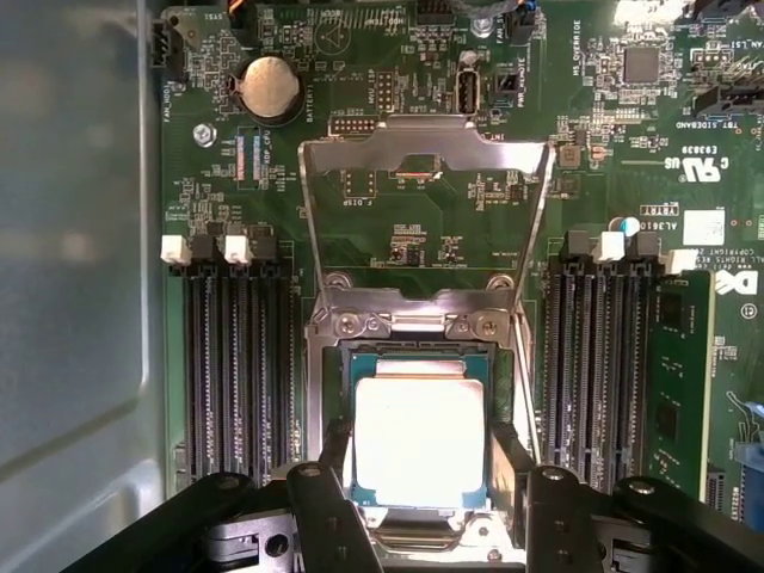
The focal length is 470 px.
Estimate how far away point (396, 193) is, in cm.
15.9
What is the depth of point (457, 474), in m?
0.156
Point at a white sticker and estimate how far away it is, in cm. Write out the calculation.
Pixel: (704, 226)
Edges: (683, 227), (724, 227)
Span in pixels = 724 - 683 = 41 px
True span ≈ 1.3 cm
Distance from the camera = focal length * true span / span in pixels = 470 * 1.3 / 41 = 14.9 cm
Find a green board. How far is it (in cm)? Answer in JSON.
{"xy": [666, 167], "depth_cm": 15.4}
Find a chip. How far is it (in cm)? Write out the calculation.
Pixel: (640, 59)
Edges: (641, 47), (641, 82)
Span in pixels = 82 - 47 = 35 px
True span ≈ 1.2 cm
Distance from the camera = focal length * true span / span in pixels = 470 * 1.2 / 35 = 16.1 cm
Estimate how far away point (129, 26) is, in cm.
14.9
